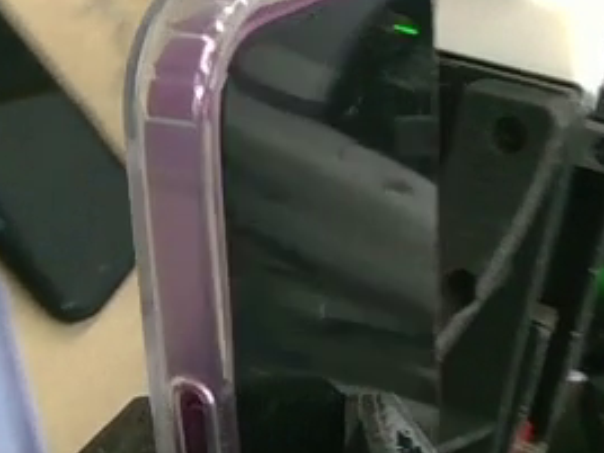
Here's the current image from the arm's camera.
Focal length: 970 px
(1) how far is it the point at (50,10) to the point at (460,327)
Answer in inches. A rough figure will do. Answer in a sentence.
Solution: The point at (460,327) lies at a distance from the point at (50,10) of about 11 in.
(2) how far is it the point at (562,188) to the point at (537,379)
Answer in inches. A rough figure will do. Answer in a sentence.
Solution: The point at (537,379) lies at a distance from the point at (562,188) of about 2 in.
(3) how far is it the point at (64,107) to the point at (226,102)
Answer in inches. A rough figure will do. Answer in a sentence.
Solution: The point at (226,102) lies at a distance from the point at (64,107) of about 12 in.
